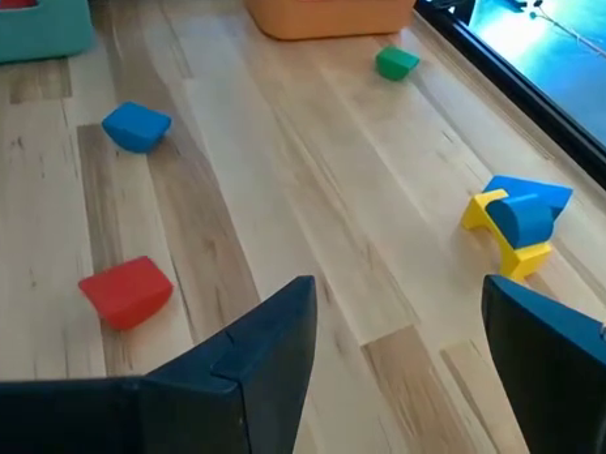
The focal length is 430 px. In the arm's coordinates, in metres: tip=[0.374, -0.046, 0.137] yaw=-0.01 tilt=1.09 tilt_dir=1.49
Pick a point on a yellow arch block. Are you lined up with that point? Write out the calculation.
Yellow arch block: at (526, 261)
Going straight down, the gripper lands at: (345, 443)
Offset right in the picture ≈ 0.115 m
Offset up in the picture ≈ 0.110 m
Picture right, in the arm's axes = (cos(yaw), sin(yaw)) = (cos(-0.01), sin(-0.01)) = (1.000, -0.010)
Picture up, in the arm's axes = (-sin(yaw), cos(yaw)) = (0.010, 1.000)
Move = offset right · picture right + offset up · picture up = 0.115 · (1.000, -0.010) + 0.110 · (0.010, 1.000) = (0.116, 0.109) m
New position = tip + move = (0.374, -0.046) + (0.116, 0.109) = (0.490, 0.063) m
Length of the move = √(0.116² + 0.109²) = 0.159 m
Lined up (within 0.02 m)? 0.159 ≥ 0.02, so no
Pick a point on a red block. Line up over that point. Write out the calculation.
Red block: at (126, 294)
Going straight down, the gripper lands at: (345, 443)
Offset right in the picture ≈ -0.125 m
Offset up in the picture ≈ 0.062 m
Picture right, in the arm's axes = (cos(yaw), sin(yaw)) = (cos(-0.01), sin(-0.01)) = (1.000, -0.010)
Picture up, in the arm's axes = (-sin(yaw), cos(yaw)) = (0.010, 1.000)
Move = offset right · picture right + offset up · picture up = -0.125 · (1.000, -0.010) + 0.062 · (0.010, 1.000) = (-0.124, 0.063) m
New position = tip + move = (0.374, -0.046) + (-0.124, 0.063) = (0.250, 0.017) m
Length of the move = √((-0.124)² + 0.063²) = 0.139 m
Lined up before the move (within 0.02 m)? 0.139 ≥ 0.02, so no
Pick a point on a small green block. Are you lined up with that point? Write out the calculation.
Small green block: at (395, 64)
Going straight down, the gripper lands at: (345, 443)
Offset right in the picture ≈ 0.035 m
Offset up in the picture ≈ 0.344 m
Picture right, in the arm's axes = (cos(yaw), sin(yaw)) = (cos(-0.01), sin(-0.01)) = (1.000, -0.010)
Picture up, in the arm's axes = (-sin(yaw), cos(yaw)) = (0.010, 1.000)
Move = offset right · picture right + offset up · picture up = 0.035 · (1.000, -0.010) + 0.344 · (0.010, 1.000) = (0.038, 0.344) m
New position = tip + move = (0.374, -0.046) + (0.038, 0.344) = (0.412, 0.298) m
Length of the move = √(0.038² + 0.344²) = 0.346 m
Lined up (within 0.02 m)? 0.346 ≥ 0.02, so no
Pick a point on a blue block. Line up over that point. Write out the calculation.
Blue block: at (136, 125)
Going straight down, the gripper lands at: (345, 443)
Offset right in the picture ≈ -0.166 m
Offset up in the picture ≈ 0.199 m
Picture right, in the arm's axes = (cos(yaw), sin(yaw)) = (cos(-0.01), sin(-0.01)) = (1.000, -0.010)
Picture up, in the arm's axes = (-sin(yaw), cos(yaw)) = (0.010, 1.000)
Move = offset right · picture right + offset up · picture up = -0.166 · (1.000, -0.010) + 0.199 · (0.010, 1.000) = (-0.164, 0.201) m
New position = tip + move = (0.374, -0.046) + (-0.164, 0.201) = (0.210, 0.155) m
Length of the move = √((-0.164)² + 0.201²) = 0.259 m
Lined up before the move (within 0.02 m)? 0.259 ≥ 0.02, so no
